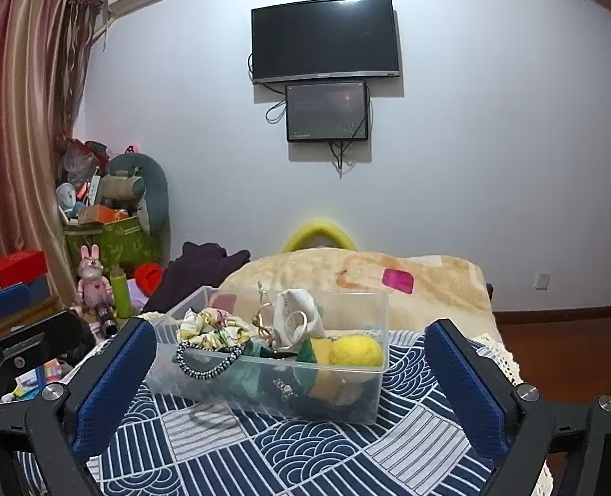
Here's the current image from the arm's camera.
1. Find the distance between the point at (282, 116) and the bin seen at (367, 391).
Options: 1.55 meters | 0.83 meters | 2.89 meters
1.55 meters
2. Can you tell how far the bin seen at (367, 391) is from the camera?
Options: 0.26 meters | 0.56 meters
0.26 meters
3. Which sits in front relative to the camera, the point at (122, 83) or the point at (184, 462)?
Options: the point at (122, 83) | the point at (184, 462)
the point at (184, 462)
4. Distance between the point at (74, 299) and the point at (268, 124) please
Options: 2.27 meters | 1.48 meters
1.48 meters
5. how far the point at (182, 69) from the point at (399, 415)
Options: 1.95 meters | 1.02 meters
1.95 meters
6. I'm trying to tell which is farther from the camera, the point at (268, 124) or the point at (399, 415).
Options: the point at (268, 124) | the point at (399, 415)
the point at (268, 124)
